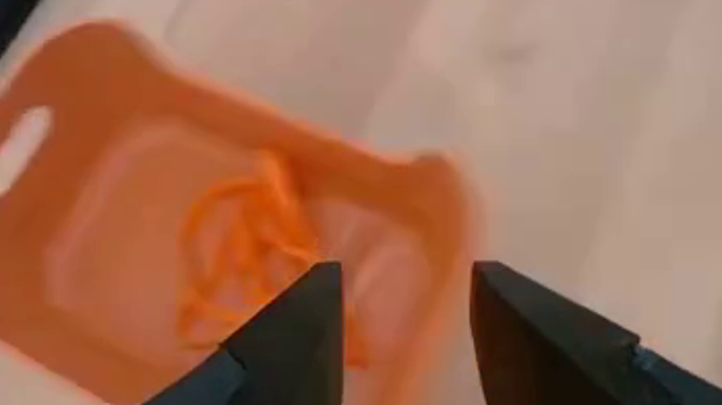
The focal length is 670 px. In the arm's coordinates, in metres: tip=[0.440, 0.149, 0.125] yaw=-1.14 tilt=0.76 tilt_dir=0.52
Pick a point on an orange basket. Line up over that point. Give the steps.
Orange basket: at (170, 259)
Where the gripper would land: (408, 388)
Error right in the picture ~ -0.085 m
Error up in the picture ~ 0.047 m
Picture right, in the arm's axes = (cos(yaw), sin(yaw)) = (cos(-1.14), sin(-1.14)) = (0.418, -0.909)
Picture up, in the arm's axes = (-sin(yaw), cos(yaw)) = (0.909, 0.418)
Move = error right * picture right + error up * picture up = -0.085 * (0.418, -0.909) + 0.047 * (0.909, 0.418) = (0.007, 0.097) m
Target = tip + move = (0.440, 0.149) + (0.007, 0.097) = (0.447, 0.246) m
Length of the move = sqrt(0.007**2 + 0.097**2) = 0.097 m
Lined up already (within 0.02 m)? 0.097 >= 0.02, so no
